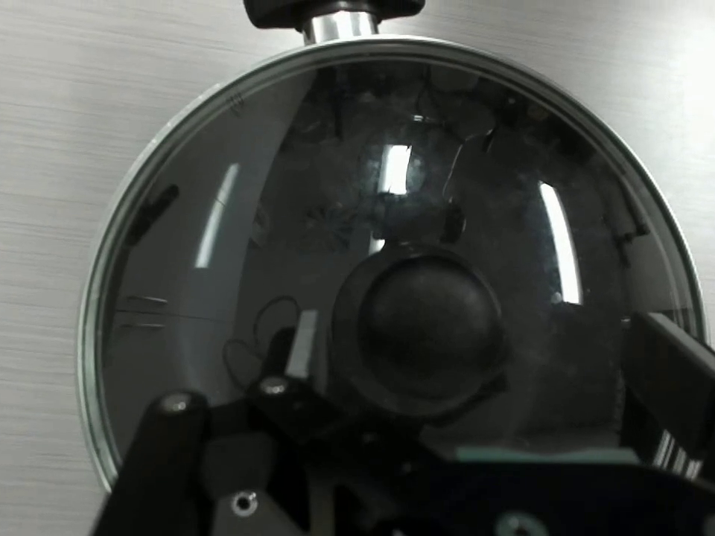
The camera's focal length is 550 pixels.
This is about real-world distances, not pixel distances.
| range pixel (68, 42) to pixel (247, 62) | 105 millimetres |
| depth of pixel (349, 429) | 95 millimetres |
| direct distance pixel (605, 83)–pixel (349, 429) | 345 millimetres |
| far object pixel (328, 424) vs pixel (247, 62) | pixel (247, 62) |
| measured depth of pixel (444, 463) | 87 millimetres |
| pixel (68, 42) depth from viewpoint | 329 millimetres |
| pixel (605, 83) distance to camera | 358 millimetres |
